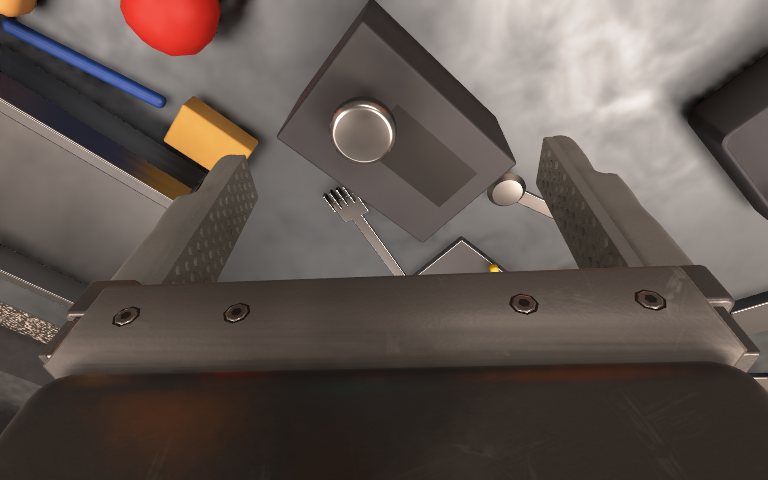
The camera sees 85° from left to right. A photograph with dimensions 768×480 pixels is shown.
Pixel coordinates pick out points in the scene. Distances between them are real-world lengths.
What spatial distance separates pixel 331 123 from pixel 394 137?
0.117ft

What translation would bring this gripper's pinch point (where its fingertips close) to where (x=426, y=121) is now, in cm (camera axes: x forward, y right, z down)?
(9.4, 2.3, -4.5)

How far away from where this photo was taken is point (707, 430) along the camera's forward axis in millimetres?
51

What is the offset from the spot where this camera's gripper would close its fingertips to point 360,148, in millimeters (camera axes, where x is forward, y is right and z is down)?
(74, -17, -24)

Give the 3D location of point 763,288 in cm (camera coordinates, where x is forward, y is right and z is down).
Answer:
(43.5, 39.7, 5.1)

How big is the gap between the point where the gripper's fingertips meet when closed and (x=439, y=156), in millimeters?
116

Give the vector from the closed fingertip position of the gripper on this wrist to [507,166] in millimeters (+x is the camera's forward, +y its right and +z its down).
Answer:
(111, 78, -20)

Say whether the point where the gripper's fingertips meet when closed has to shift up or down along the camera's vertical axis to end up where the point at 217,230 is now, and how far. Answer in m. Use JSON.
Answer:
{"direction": "down", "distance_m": 0.025}

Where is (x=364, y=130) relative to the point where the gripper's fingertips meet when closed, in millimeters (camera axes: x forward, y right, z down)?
(68, -14, -33)

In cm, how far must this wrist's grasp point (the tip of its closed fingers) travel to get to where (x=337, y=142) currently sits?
8.3

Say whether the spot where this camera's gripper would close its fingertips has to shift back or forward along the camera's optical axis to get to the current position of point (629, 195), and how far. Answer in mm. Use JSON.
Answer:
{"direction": "back", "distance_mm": 45}

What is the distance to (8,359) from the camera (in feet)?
5.983

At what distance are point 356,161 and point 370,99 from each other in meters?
0.036

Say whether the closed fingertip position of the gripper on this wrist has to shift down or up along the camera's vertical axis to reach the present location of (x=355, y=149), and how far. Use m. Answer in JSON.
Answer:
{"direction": "up", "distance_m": 0.024}

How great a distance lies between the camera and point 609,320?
6.7cm

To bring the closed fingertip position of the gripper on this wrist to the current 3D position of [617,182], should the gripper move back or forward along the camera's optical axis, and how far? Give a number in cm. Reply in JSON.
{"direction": "back", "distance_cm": 4.0}

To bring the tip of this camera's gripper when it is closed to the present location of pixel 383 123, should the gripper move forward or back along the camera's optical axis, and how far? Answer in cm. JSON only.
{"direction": "forward", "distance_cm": 6.5}

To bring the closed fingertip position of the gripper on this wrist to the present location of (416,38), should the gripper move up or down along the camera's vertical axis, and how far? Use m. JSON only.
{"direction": "up", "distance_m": 0.118}

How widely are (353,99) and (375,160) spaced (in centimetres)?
3.6

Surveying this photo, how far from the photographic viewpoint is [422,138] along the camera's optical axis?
262 mm
